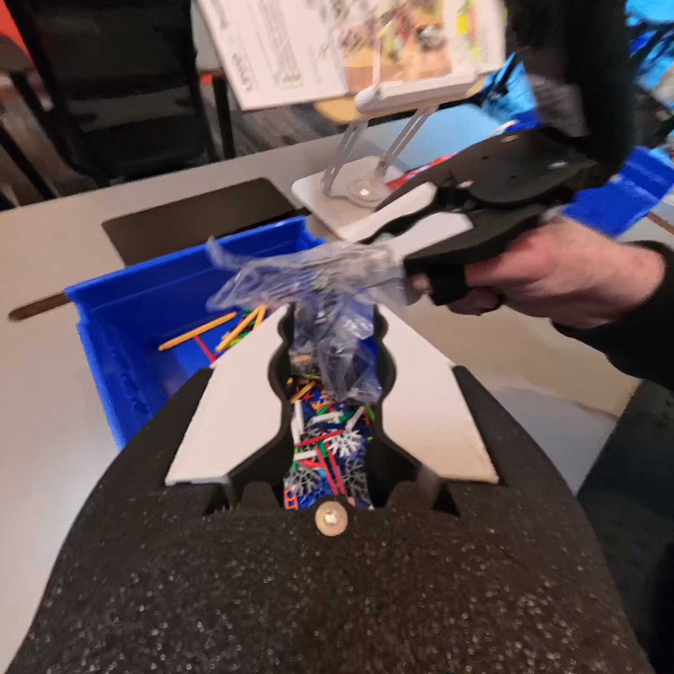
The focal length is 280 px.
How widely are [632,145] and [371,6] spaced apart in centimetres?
31.2

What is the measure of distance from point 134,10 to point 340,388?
1.21 meters

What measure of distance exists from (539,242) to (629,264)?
0.07 meters

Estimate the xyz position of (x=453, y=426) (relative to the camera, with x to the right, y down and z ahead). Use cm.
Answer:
(3.0, 2.3, 7.3)

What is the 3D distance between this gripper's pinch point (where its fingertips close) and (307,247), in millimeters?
181

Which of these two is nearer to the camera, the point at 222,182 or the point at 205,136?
the point at 222,182

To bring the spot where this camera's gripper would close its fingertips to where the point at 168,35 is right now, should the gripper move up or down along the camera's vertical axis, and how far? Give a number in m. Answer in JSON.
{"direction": "up", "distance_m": 0.905}

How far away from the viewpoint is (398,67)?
0.33m

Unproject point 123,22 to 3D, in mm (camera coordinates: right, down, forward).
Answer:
(-584, -858, 771)

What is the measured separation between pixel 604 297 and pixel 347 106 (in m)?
0.30

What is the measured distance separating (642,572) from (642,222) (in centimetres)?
71.3

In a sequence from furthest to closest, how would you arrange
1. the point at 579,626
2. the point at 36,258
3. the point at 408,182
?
the point at 36,258 → the point at 408,182 → the point at 579,626

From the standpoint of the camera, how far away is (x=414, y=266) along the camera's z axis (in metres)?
0.17

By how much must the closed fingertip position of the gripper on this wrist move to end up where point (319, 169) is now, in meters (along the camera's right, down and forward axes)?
(-0.033, -0.295, 0.371)

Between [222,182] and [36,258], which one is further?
[222,182]

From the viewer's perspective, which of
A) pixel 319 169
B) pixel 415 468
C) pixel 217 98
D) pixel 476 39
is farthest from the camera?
pixel 217 98

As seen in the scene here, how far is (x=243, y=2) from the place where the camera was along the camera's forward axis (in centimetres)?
23.5

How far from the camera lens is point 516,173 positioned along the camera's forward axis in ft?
0.51

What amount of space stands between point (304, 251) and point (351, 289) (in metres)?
0.04

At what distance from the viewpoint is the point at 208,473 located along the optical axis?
0.06 metres

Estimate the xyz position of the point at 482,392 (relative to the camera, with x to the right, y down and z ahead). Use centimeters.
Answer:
(4.2, 1.6, 8.3)

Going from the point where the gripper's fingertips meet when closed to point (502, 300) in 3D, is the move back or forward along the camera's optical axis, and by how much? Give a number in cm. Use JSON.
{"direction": "forward", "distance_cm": 7.3}

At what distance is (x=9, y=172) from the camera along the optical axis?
159.6 cm

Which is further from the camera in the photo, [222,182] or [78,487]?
[222,182]

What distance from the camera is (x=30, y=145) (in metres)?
1.76

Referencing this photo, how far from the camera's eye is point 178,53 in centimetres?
92.9

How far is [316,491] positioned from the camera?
25.6 centimetres
